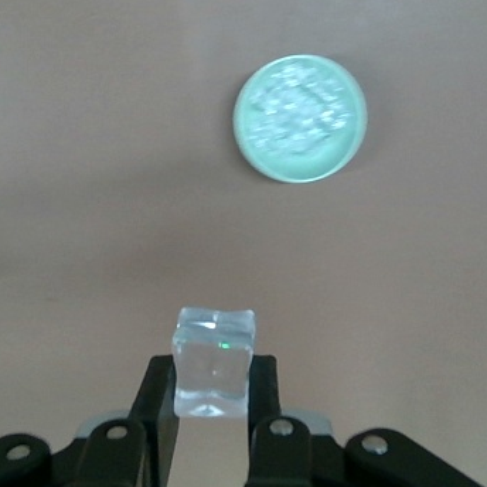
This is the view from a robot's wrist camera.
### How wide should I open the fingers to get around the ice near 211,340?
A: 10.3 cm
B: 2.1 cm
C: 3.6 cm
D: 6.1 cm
B

